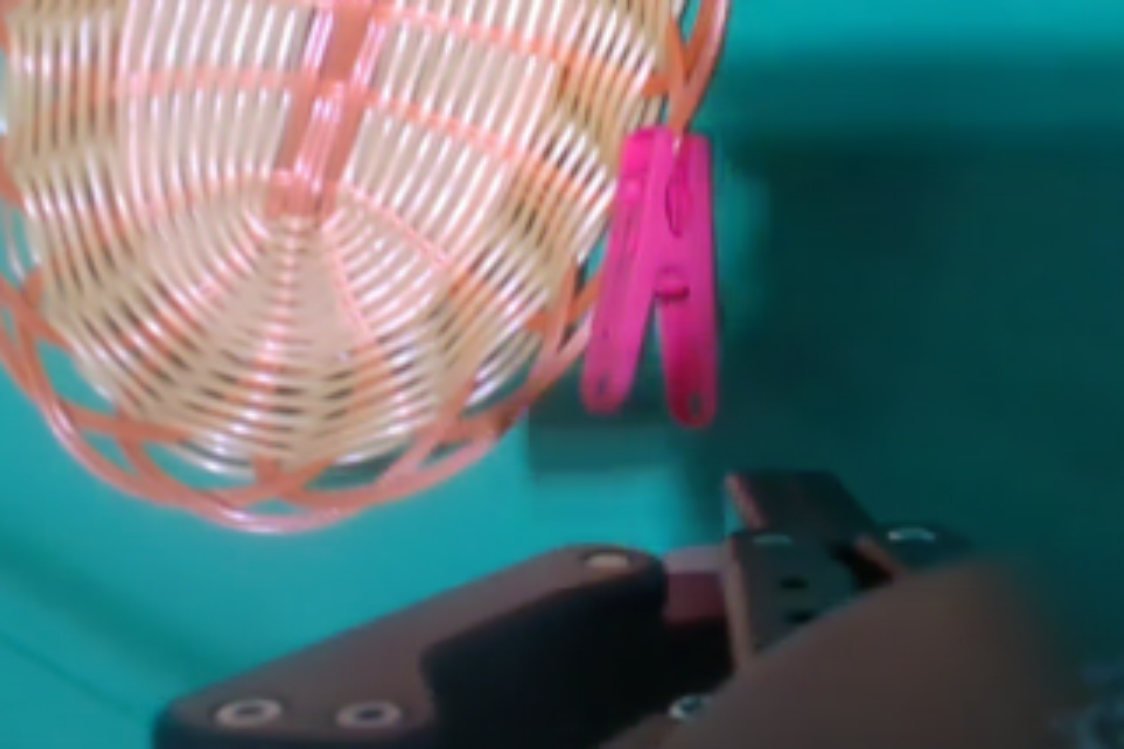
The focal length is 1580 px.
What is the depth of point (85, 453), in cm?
32.2
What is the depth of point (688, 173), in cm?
30.7
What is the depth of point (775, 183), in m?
0.35
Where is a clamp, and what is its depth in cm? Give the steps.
Position in the image: (653, 278)
Edge pixels: (600, 276), (712, 276)
Size in pixels = 712 - 600 = 112 px
Real size ≈ 2.2 cm
Depth = focal length · real size / size in pixels = 1580 · 2.2 / 112 = 31.0 cm
